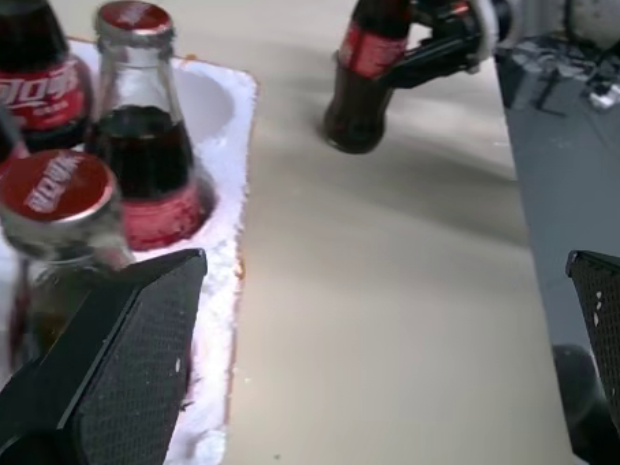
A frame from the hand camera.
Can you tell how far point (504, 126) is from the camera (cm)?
53.2 centimetres

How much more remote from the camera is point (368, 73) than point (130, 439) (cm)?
33.0 centimetres

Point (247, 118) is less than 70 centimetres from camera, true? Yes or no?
yes

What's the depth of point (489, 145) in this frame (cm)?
50.0 centimetres

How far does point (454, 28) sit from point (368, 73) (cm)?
7.2 centimetres

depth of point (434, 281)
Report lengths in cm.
37.3 centimetres

